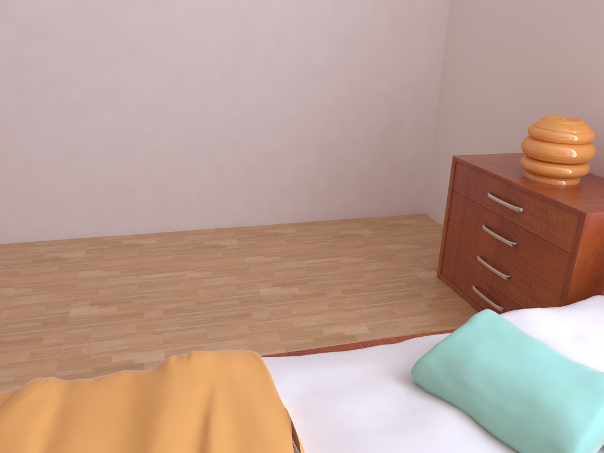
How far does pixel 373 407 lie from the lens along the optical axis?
49.1 inches

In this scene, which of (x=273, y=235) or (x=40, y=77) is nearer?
(x=40, y=77)

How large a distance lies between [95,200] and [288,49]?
136 cm

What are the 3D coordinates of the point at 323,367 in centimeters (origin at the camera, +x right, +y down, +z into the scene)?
(6, 37, 138)

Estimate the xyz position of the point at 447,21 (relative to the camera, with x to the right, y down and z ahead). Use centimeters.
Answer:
(86, -122, 311)

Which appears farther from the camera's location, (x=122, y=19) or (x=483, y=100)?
(x=483, y=100)

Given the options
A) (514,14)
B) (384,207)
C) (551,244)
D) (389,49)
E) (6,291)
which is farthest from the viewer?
(384,207)

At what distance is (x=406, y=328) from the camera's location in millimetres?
2169

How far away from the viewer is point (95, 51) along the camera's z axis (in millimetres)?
2649

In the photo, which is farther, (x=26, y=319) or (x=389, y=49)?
(x=389, y=49)

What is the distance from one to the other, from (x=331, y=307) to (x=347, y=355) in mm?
864

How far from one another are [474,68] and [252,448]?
248cm

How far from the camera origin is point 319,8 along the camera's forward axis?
2.88 m

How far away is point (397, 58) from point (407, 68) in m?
0.09

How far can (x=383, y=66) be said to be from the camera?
3093 mm

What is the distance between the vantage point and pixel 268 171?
313cm

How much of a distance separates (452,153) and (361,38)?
87 cm

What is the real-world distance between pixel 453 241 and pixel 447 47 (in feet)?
4.34

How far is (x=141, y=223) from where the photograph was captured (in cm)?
302

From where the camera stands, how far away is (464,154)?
9.96 ft

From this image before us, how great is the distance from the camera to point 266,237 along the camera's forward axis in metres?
3.05

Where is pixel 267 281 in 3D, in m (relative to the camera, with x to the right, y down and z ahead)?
(-0.17, 0.27, 2.53)

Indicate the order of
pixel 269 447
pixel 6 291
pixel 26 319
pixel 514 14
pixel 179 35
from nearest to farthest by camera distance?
pixel 269 447
pixel 26 319
pixel 6 291
pixel 514 14
pixel 179 35
